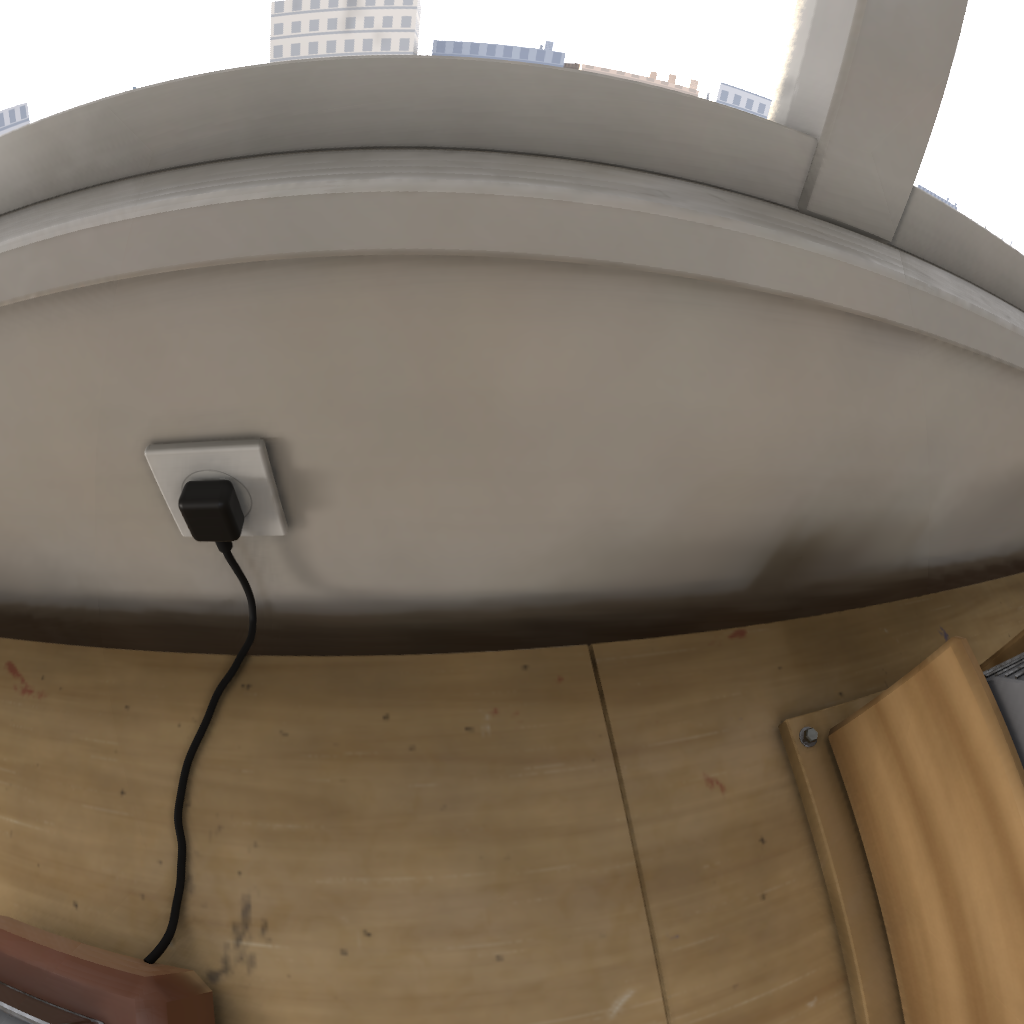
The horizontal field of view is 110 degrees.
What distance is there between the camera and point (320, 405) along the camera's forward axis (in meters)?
0.286

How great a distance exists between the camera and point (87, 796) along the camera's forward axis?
0.259 metres

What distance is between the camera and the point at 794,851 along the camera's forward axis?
0.983 ft

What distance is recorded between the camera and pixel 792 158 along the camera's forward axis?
0.230 meters

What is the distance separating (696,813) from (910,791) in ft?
0.511

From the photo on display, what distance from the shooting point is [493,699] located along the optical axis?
0.370m

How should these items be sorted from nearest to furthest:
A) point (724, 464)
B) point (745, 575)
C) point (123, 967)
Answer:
point (123, 967) → point (724, 464) → point (745, 575)

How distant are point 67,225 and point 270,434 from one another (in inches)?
6.87

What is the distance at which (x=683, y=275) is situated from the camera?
0.205 metres

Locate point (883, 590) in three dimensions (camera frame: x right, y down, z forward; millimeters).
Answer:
(506, 107, 597)

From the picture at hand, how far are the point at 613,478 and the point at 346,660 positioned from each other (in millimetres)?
237

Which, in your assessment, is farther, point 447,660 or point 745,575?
point 745,575

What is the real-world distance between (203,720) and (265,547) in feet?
0.455

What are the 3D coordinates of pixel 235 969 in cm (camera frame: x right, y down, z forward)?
(-17.2, 28.4, 21.0)

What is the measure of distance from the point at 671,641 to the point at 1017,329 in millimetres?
369

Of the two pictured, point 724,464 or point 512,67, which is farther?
point 724,464

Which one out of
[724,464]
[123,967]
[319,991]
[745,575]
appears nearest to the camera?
[123,967]

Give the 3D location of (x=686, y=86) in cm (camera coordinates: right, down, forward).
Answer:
(1142.2, -2785.1, 2564.1)

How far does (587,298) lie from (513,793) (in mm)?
310

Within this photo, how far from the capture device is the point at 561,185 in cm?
17.7

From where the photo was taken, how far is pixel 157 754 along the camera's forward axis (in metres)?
0.297

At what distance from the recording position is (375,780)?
318mm

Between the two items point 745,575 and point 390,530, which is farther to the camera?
point 745,575
